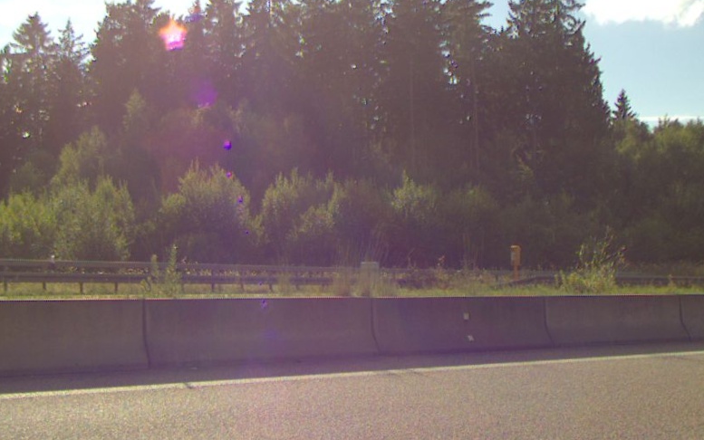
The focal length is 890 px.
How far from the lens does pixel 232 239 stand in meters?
51.7

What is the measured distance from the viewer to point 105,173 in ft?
180

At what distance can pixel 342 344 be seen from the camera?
1235cm

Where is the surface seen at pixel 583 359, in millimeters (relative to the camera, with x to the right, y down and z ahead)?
(3091, 1835, 12482)

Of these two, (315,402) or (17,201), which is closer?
(315,402)

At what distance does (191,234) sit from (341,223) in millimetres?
9718

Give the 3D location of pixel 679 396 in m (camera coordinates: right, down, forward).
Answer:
(3.34, 1.76, 9.58)

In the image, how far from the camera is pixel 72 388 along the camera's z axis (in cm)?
867

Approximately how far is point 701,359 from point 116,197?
151 feet

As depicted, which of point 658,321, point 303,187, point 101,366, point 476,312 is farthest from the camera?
point 303,187

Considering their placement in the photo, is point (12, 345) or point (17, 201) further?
point (17, 201)

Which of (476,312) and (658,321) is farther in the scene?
(658,321)

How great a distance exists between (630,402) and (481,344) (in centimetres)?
483

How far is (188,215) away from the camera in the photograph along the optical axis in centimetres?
5209

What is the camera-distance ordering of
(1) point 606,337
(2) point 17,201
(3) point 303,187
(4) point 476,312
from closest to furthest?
1. (4) point 476,312
2. (1) point 606,337
3. (2) point 17,201
4. (3) point 303,187

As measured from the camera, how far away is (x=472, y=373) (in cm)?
1074

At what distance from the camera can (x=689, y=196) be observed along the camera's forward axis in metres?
83.2

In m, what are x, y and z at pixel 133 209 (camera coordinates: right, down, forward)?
(-13.96, -0.64, 55.64)

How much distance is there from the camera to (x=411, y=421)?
7.67 meters

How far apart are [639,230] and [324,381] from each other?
6520cm

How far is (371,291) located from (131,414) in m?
6.01

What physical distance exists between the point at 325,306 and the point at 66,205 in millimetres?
37272

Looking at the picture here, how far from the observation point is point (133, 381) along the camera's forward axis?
9158mm
